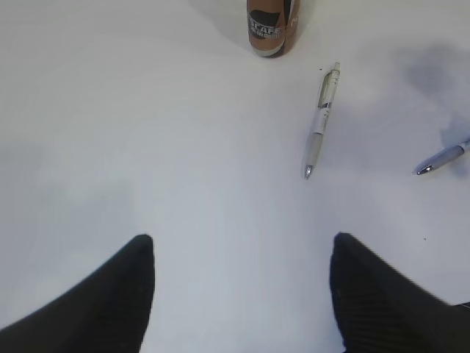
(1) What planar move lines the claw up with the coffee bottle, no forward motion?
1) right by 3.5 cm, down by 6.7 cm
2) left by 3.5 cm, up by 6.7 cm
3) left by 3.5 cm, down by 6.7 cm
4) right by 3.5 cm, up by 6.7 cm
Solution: 4
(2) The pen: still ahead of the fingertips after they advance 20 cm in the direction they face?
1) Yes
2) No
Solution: 1
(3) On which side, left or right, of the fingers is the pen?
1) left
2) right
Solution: 2
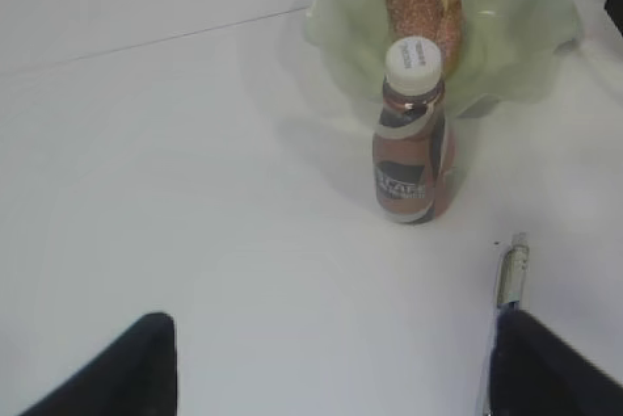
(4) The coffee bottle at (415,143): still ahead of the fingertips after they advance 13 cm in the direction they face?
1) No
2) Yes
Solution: 2
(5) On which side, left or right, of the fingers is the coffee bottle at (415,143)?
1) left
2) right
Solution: 2
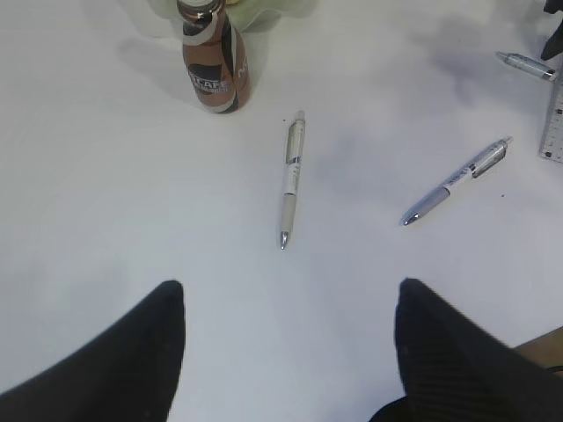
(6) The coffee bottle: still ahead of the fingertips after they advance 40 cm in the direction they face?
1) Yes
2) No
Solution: 2
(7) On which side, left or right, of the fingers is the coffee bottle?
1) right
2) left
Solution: 2
